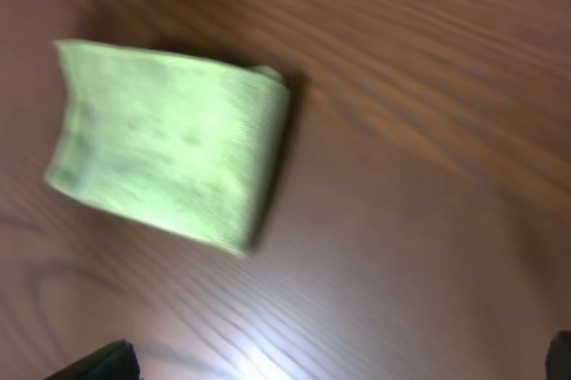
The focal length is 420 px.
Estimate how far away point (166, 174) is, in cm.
27.6
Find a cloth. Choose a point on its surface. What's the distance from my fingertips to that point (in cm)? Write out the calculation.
Where the fingertips would meet: pixel (331, 369), depth ≈ 9.5 cm
Cloth: pixel (175, 117), depth ≈ 27.1 cm
Ahead = object depth − fingertip depth = 27.1 − 9.5 = 17.6 cm
Right of the fingertips ≈ -10.1 cm
Down from the fingertips ≈ -9.8 cm
Straight-line distance = √(ahead² + right² + down²) = √(17.6² + (-10.1)² + (-9.8)²) = 22.5 cm
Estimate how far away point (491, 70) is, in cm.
25.9
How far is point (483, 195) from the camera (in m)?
0.25
